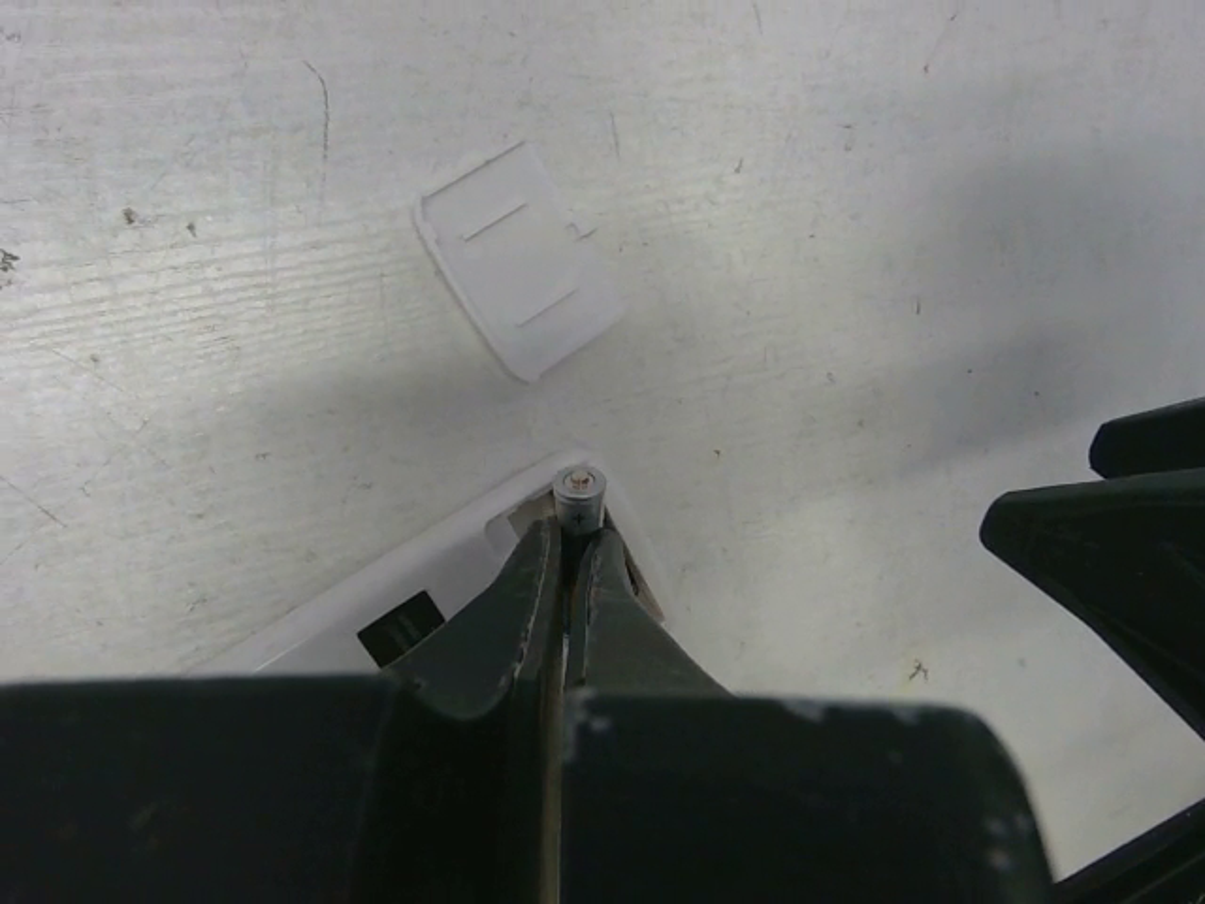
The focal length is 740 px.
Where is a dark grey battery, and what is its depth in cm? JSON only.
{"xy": [580, 492], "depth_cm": 13.7}
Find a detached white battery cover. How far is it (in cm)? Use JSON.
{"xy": [522, 260], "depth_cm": 17.9}
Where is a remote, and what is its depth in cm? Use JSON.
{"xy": [452, 565], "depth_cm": 16.4}
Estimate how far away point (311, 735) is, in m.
0.032
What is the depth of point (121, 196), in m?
0.149
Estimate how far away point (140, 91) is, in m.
0.148
